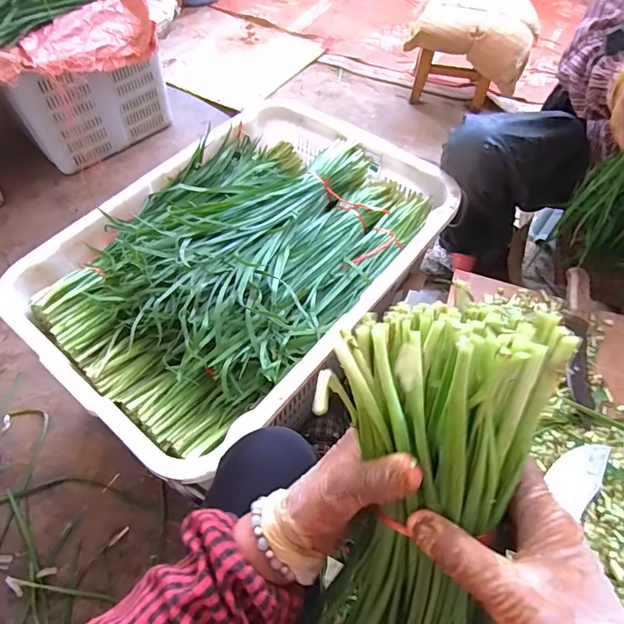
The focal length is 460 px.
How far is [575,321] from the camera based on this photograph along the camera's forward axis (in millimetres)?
713

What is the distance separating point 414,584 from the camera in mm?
288

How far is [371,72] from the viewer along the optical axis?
1.638 meters

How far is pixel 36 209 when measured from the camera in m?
1.247

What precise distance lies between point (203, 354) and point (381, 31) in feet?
5.565

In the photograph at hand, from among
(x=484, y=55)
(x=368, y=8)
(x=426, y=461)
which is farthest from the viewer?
(x=368, y=8)

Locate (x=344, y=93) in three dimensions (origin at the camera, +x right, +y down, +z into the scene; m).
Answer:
(0.109, -0.753, 1.576)

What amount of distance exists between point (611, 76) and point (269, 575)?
30.43 inches

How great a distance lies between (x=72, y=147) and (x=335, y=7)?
4.229 feet

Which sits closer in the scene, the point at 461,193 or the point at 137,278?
the point at 137,278

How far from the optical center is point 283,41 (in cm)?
177.3

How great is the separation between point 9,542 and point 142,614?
2.223ft

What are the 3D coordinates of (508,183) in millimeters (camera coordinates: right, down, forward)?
(333, -220, 795)

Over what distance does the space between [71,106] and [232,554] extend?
1269 mm

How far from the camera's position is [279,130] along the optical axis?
0.974 metres

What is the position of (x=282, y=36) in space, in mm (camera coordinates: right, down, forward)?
(-119, -1093, 1800)

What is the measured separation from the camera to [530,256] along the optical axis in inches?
47.70

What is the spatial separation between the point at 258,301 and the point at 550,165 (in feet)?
1.886

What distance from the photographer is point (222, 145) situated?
2.918ft

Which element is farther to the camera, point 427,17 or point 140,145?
point 140,145

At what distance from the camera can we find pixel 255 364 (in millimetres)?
652

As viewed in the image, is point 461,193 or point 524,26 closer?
point 461,193

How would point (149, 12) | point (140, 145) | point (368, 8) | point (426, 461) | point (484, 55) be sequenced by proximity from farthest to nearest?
point (368, 8), point (140, 145), point (484, 55), point (149, 12), point (426, 461)
